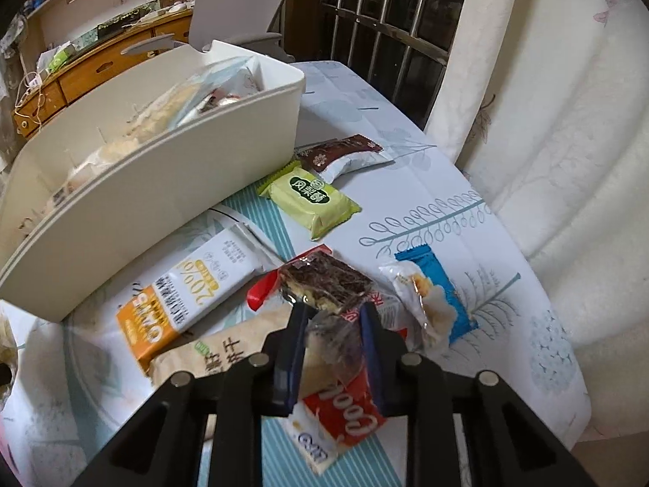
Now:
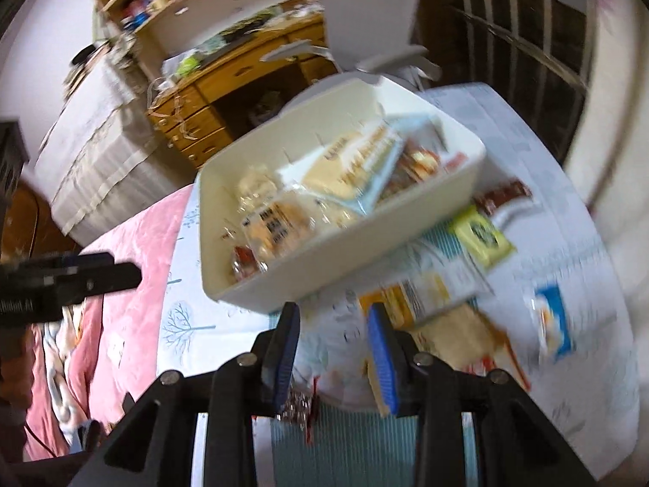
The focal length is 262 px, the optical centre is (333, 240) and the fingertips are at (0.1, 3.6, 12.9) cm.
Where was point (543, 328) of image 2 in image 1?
[419, 302]
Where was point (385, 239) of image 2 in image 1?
[168, 203]
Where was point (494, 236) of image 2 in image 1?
[324, 192]
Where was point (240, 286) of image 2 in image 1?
[7, 273]
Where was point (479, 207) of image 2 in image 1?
[305, 163]
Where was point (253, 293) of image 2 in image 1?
[24, 286]
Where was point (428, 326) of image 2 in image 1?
[224, 332]
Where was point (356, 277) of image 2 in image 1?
[144, 264]
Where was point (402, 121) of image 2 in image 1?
[214, 68]
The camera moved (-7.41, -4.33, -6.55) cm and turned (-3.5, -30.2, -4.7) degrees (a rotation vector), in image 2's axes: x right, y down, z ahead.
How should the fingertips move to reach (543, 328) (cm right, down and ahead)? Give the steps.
Match in image 1: (419, 302)
Lens distortion: too large to triangulate
Depth ≈ 17.7 cm
Right of the camera ≈ 19.9 cm
Down from the camera ≈ 8.3 cm
From the fingertips = (right, down, depth) − fingertips = (19.9, 8.3, 17.7) − (0.1, 3.6, 12.9) = (19.8, 4.7, 4.8) cm
Would closing now pinch that exact spot? no
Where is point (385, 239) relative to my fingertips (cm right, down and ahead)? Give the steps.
Match in image 1: (168, 203)
Lens distortion: too large to triangulate
Depth ≈ 26.2 cm
Right of the camera = (x − centre x) × depth ÷ focal length = (385 − 333) × 26.2 ÷ 262 = 5.2 cm
Down from the camera = (y − centre y) × depth ÷ focal length = (239 − 240) × 26.2 ÷ 262 = -0.1 cm
From the fingertips = (right, down, depth) − fingertips = (5.2, -0.1, 26.2) − (0.1, 3.6, 12.9) = (5.1, -3.7, 13.3) cm
Would closing now pinch that exact spot? no
